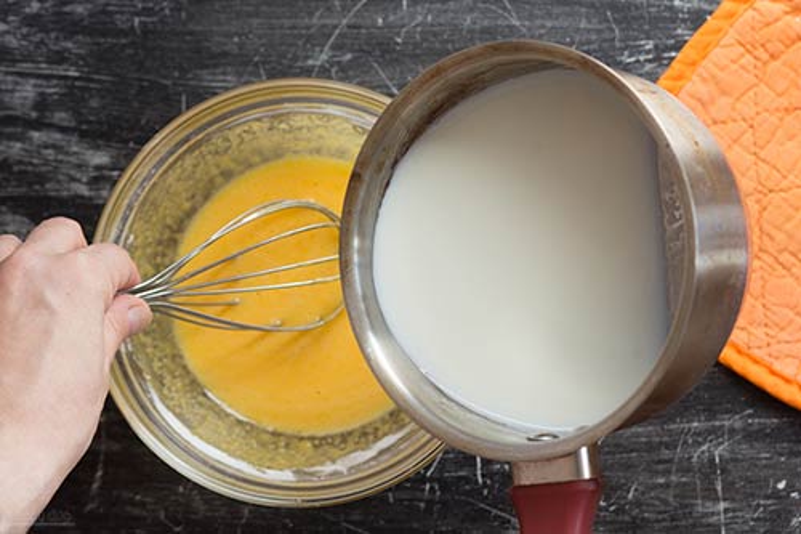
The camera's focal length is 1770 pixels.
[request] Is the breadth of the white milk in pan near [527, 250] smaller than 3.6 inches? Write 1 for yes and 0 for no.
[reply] 0
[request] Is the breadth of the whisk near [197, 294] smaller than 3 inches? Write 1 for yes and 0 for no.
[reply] 1
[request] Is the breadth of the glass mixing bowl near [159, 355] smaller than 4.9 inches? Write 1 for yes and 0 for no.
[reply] 0
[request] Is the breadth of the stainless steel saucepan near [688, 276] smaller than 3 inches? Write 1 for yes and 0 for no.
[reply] 0
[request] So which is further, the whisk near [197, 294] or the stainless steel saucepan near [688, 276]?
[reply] The whisk.
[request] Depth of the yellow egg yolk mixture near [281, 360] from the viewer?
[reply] 35.3 inches.
